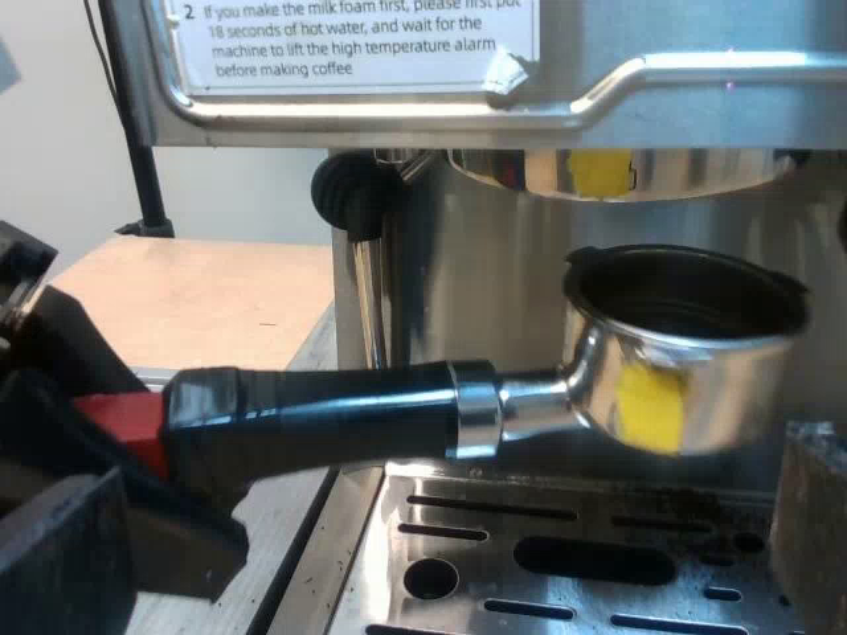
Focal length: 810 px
Q: the black knob located at (351, 191), width
Round it.
A: 0.03 m
Q: From the camera's point of view, is the instruction label located at (344, 40) or the black knob located at (351, 191) farther away?
A: The black knob is more distant.
Q: Measure the straight-line distance from the drip tray located at (556, 556) to the black knob located at (351, 191). Round it.
A: About 0.15 m apart.
